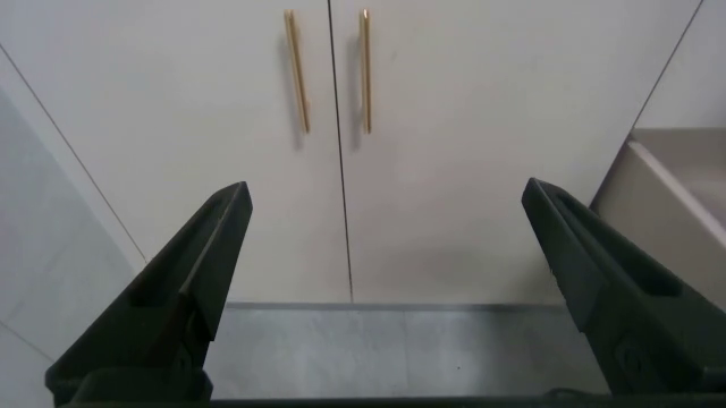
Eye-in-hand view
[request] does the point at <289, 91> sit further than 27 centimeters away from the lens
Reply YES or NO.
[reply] YES
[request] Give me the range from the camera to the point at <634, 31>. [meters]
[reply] Depth: 0.410 meters.
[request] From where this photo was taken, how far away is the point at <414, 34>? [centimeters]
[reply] 41.3 centimeters, roughly.
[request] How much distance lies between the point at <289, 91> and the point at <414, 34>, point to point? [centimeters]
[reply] approx 16.5 centimeters
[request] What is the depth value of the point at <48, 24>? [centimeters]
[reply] 40.7 centimeters, roughly.
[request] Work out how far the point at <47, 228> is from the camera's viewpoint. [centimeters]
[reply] 52.1 centimeters from the camera.
